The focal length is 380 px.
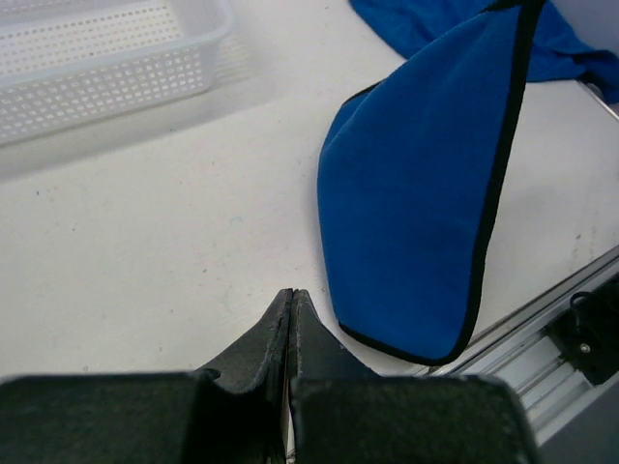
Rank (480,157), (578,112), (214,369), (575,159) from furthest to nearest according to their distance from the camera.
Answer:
(578,112)
(575,159)
(480,157)
(214,369)

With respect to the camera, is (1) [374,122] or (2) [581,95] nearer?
(1) [374,122]

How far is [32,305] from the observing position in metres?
0.352

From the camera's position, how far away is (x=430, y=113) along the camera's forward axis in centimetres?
28.2

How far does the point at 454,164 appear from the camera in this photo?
0.916 ft

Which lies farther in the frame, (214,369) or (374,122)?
(374,122)

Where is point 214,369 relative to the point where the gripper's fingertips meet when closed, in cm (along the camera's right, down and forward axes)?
(-1.3, 0.3, -7.2)

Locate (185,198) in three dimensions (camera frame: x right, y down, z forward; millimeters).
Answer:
(-145, -41, 417)

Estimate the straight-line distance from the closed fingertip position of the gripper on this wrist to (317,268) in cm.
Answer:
25.1

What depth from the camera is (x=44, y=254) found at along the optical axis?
37.4cm

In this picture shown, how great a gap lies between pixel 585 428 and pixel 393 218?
0.898 feet

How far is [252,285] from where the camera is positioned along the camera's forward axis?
383mm

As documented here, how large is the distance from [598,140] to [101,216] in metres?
0.647

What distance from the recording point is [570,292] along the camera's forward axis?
41.7 cm

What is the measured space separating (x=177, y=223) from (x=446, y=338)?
291 mm

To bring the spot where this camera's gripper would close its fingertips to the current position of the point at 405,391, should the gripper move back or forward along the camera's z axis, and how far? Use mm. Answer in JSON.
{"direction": "back", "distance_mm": 115}

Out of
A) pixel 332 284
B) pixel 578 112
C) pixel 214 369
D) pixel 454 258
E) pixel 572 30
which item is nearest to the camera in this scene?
pixel 214 369

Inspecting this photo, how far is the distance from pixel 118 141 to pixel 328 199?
0.859 ft

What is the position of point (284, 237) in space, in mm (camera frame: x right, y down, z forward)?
(-34, 2, 410)

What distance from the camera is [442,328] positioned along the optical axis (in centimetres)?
32.2

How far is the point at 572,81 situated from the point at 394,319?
505 millimetres

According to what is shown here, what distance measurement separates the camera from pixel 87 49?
490mm

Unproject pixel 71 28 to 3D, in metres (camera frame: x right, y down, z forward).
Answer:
(-0.330, -0.278, 0.502)

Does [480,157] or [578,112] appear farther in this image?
[578,112]

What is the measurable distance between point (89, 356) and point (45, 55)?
0.394 meters

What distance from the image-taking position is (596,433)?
0.354 m

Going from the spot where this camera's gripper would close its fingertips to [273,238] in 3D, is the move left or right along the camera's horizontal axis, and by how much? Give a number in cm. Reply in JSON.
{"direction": "left", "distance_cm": 3.8}
